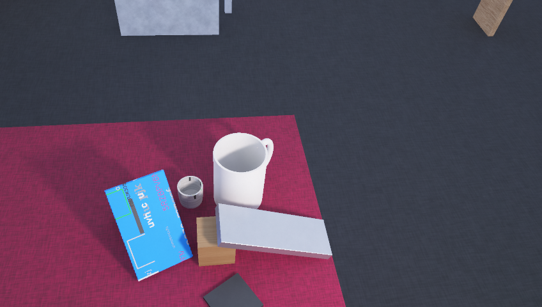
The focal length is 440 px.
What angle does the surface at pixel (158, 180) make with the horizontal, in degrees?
48
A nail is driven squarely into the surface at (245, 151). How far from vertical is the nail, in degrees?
90
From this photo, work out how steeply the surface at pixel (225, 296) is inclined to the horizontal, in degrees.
0
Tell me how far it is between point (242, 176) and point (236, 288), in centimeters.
15
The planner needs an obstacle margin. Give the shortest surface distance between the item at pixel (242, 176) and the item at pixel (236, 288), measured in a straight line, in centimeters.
10
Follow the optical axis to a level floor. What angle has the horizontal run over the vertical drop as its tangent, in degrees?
41
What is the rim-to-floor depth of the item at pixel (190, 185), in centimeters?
3
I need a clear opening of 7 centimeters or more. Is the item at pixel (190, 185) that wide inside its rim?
no
